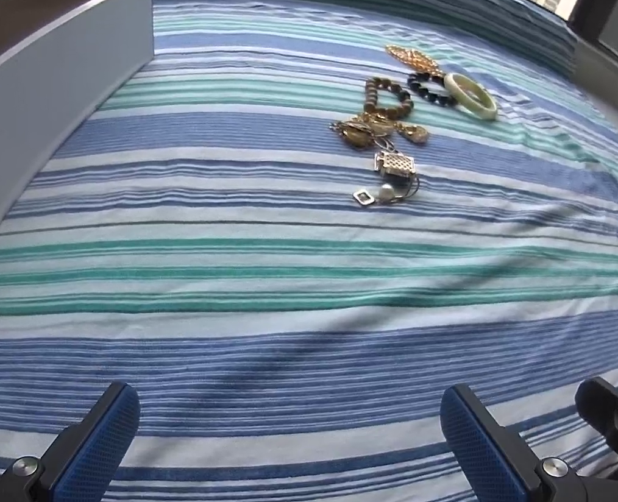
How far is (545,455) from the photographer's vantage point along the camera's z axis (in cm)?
16.7

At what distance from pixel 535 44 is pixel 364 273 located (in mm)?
813

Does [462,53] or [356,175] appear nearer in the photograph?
[356,175]

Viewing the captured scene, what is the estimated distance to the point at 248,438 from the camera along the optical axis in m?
0.154

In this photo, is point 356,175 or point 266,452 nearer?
point 266,452

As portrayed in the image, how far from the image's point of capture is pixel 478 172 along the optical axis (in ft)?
1.043

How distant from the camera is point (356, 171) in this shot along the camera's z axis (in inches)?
11.01

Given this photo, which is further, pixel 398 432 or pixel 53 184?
pixel 53 184

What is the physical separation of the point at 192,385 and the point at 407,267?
14.6 cm

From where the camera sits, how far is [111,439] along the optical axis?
8.4cm

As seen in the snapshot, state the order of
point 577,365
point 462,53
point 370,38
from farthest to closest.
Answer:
1. point 462,53
2. point 370,38
3. point 577,365

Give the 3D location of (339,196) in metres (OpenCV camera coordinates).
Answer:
(0.021, -0.038, 0.260)

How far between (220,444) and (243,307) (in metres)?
0.073

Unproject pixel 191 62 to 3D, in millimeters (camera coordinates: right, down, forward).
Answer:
(-122, -204, 353)

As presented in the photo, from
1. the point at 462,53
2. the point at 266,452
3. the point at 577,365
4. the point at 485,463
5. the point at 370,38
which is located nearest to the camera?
the point at 485,463

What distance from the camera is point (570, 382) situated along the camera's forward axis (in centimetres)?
20.2

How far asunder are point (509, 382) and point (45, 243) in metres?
0.299

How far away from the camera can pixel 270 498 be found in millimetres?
139

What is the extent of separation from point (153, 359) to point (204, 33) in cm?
41.2

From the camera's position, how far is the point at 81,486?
6.3 cm

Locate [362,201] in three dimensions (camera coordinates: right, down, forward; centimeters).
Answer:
(3.7, -3.5, 26.1)

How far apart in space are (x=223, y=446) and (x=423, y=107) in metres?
0.368

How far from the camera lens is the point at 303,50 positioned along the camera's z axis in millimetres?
411
